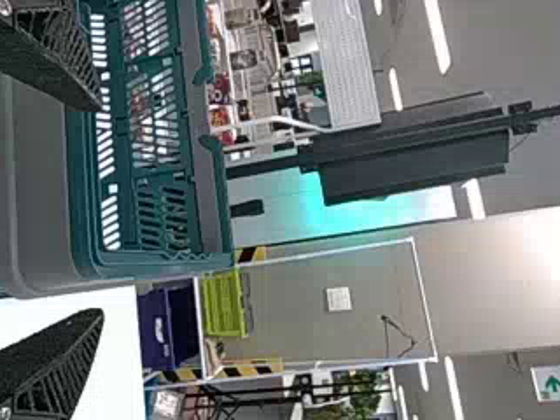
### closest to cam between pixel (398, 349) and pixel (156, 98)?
pixel (156, 98)

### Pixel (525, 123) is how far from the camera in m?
1.39 m

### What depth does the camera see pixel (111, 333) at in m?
0.62 m

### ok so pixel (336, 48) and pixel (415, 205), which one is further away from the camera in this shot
pixel (415, 205)

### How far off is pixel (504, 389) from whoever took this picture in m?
3.16 m

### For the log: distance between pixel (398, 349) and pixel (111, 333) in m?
1.78 m

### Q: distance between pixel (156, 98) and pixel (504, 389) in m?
3.66 m

